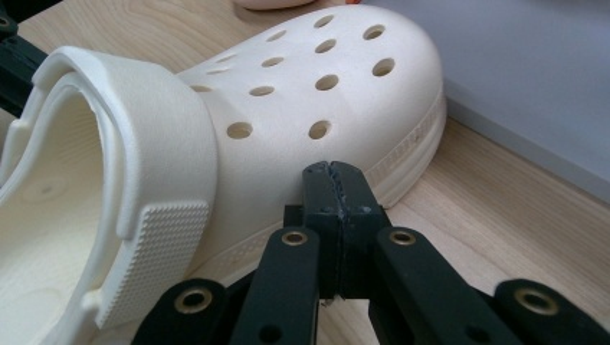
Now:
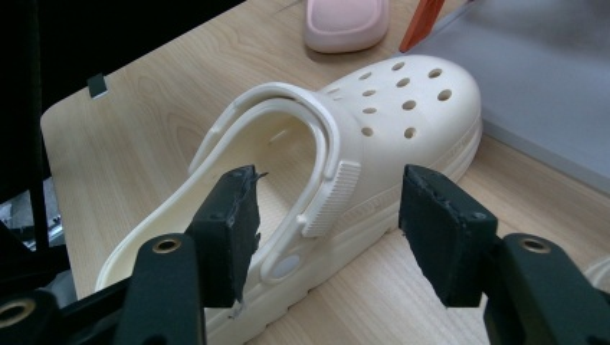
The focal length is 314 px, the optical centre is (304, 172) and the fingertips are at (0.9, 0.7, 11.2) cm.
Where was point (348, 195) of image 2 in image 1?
[184, 254]
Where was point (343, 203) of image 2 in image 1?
[173, 268]
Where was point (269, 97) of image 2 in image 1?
[65, 70]
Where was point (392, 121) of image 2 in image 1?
[293, 109]
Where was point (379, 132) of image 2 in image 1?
[263, 130]
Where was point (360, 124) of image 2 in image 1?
[231, 117]
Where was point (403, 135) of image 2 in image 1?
[307, 134]
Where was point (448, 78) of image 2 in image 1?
[392, 40]
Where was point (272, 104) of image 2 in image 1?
[68, 83]
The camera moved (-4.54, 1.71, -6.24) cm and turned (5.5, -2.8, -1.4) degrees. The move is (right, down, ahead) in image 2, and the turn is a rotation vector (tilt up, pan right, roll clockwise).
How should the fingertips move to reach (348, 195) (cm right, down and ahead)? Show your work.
Same point in image 1: (184, 254)
Lens distortion: small
Corrected for the turn = (184, 254) rotated by (-5.5, 2.8, 1.4) degrees = (196, 282)
Shift in x = 196 - 348 = -152 px
Pixels from centre = 196 - 304 = -108 px
Depth = (focal length * move right - pixels from centre * move ahead) / shift = (314 * (-4.54) - (-108) * (-6.24)) / (-152) = (-1425.56 - 673.92) / (-152) = -2099.48 / (-152) = 13.8 cm
Right of the camera = (x - centre x) * depth / focal length = (348 - 304) * 13.8 / 314 = 1.9 cm
Down from the camera = (y - centre y) * depth / focal length = (195 - 172) * 13.8 / 314 = 1.0 cm
Offset = (right, down, depth) - fingertips = (1.9, 1.0, 13.8) - (0.9, 0.7, 11.2) = (1.0, 0.3, 2.6) cm
Between the fingers? no
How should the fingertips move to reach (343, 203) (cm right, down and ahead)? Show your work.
Same point in image 1: (173, 268)
Lens distortion: small
Corrected for the turn = (173, 268) rotated by (-5.5, 2.8, 1.4) degrees = (184, 297)
Shift in x = 184 - 343 = -159 px
Pixels from centre = 184 - 304 = -120 px
Depth = (focal length * move right - pixels from centre * move ahead) / shift = (314 * (-4.54) - (-120) * (-6.24)) / (-159) = (-1425.56 - 748.8) / (-159) = -2174.36 / (-159) = 13.7 cm
Right of the camera = (x - centre x) * depth / focal length = (343 - 304) * 13.7 / 314 = 1.7 cm
Down from the camera = (y - centre y) * depth / focal length = (203 - 172) * 13.7 / 314 = 1.4 cm
Offset = (right, down, depth) - fingertips = (1.7, 1.4, 13.7) - (0.9, 0.7, 11.2) = (0.8, 0.7, 2.5) cm
Between the fingers? no
